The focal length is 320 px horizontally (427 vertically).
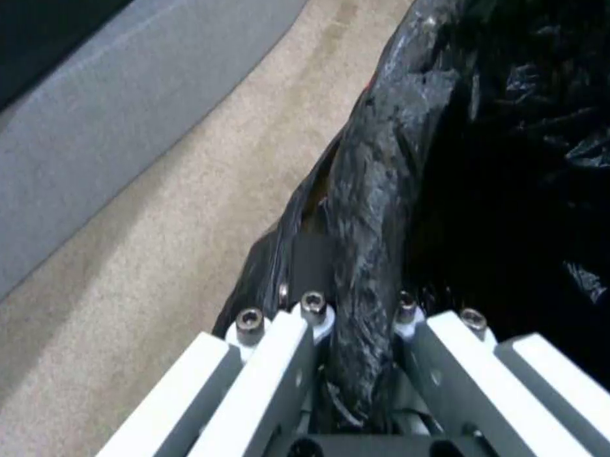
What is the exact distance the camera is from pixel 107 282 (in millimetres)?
461

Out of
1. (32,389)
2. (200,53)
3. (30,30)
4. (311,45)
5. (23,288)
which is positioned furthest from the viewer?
(311,45)

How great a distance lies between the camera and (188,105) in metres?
0.561

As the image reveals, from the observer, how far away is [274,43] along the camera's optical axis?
0.711 metres

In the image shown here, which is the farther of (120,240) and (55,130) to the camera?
(120,240)

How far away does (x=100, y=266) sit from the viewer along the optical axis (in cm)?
47.1

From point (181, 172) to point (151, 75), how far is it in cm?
12.6

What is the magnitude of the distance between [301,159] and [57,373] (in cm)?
42.5

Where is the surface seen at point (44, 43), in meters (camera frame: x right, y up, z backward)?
(-0.287, 0.154, -0.350)

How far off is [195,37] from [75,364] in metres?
0.400

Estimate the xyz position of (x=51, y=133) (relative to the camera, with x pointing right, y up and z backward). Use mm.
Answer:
(-315, 89, -395)

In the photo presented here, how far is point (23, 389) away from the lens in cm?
39.6

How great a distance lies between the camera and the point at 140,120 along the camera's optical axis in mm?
495

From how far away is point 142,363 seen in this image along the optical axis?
0.416 m

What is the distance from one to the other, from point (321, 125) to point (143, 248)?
355 millimetres

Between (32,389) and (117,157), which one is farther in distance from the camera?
(117,157)

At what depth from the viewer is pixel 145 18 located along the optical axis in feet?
1.452

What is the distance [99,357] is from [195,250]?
6.32 inches

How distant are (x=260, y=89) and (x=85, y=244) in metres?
0.378

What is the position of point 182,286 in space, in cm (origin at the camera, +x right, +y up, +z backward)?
(-17.8, -6.4, -46.4)

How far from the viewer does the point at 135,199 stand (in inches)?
20.62

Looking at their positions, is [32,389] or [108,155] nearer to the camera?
[32,389]

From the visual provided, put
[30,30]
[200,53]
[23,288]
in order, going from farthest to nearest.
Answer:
[200,53] → [23,288] → [30,30]
